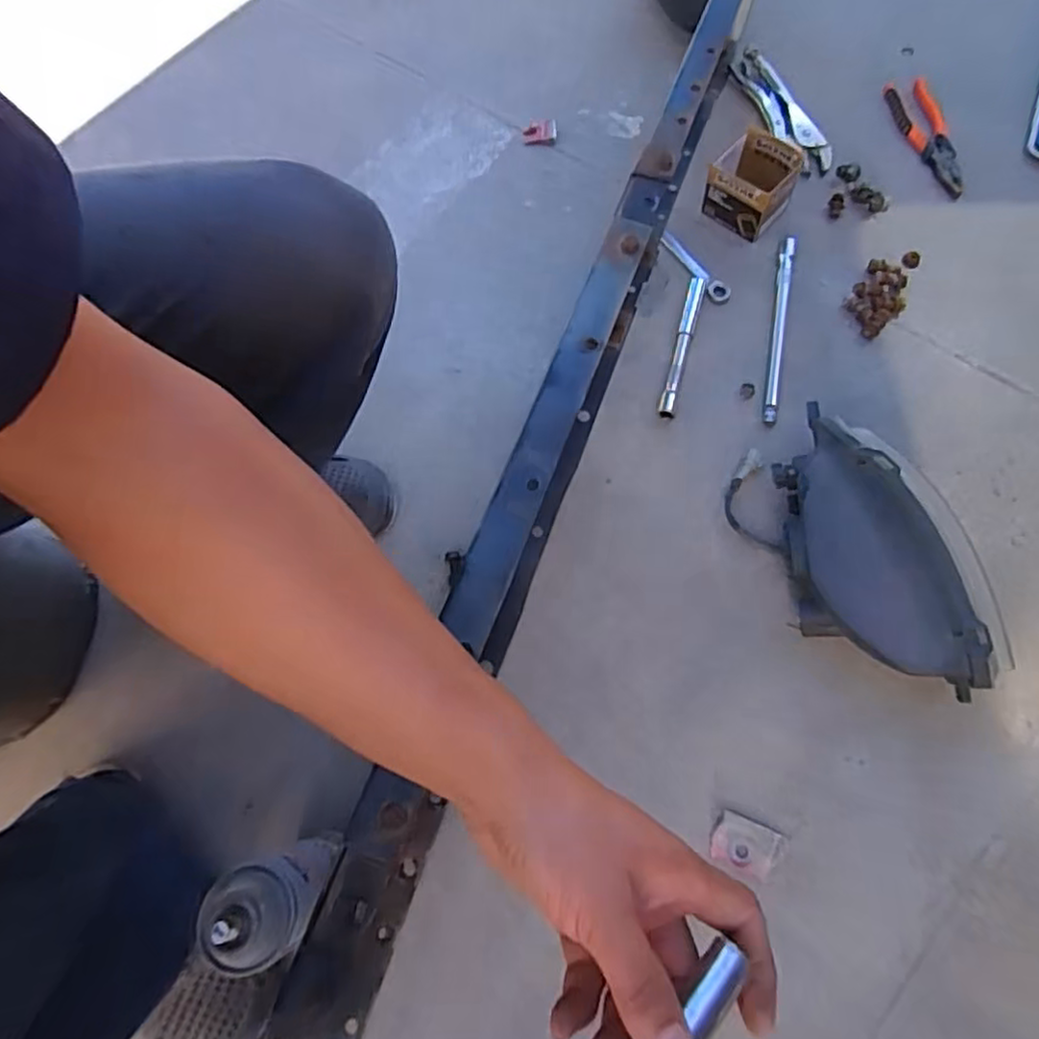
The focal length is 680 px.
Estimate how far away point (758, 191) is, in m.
0.804
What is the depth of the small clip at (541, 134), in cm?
91.8
